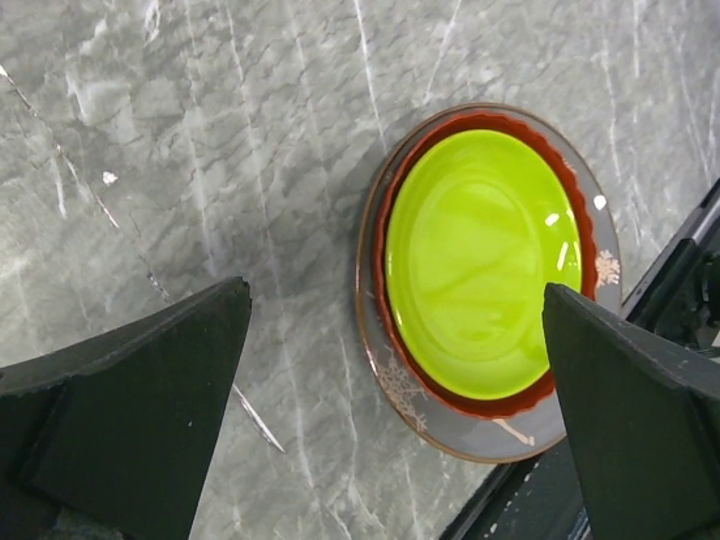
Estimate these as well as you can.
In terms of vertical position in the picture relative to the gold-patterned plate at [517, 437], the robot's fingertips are further up.
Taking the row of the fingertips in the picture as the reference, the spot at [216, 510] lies below it.
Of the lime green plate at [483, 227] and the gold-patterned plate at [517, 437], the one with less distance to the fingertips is the lime green plate.
